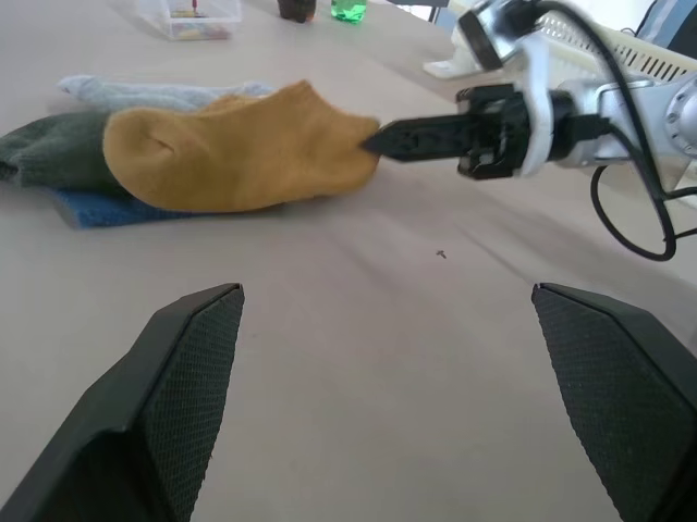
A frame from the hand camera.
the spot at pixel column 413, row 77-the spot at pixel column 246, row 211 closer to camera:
the spot at pixel column 246, row 211
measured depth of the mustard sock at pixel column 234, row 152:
11 inches
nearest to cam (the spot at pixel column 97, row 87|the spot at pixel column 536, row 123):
the spot at pixel column 536, row 123
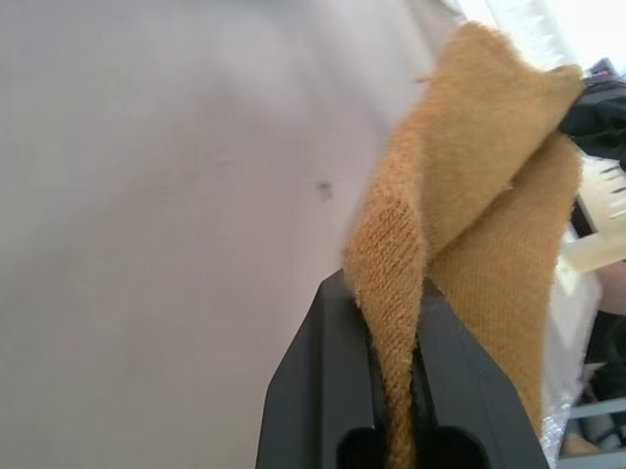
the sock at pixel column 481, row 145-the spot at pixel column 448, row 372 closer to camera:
the spot at pixel column 448, row 372
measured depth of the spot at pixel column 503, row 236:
5 inches
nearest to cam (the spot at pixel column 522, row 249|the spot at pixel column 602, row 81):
the spot at pixel column 522, row 249
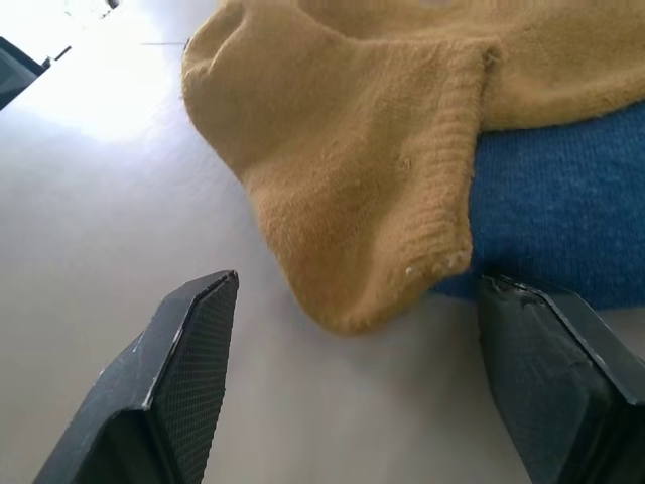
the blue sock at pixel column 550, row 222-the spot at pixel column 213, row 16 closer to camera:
the blue sock at pixel column 550, row 222
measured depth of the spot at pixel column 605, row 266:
3 inches
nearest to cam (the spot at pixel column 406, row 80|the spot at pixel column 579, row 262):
the spot at pixel column 579, row 262
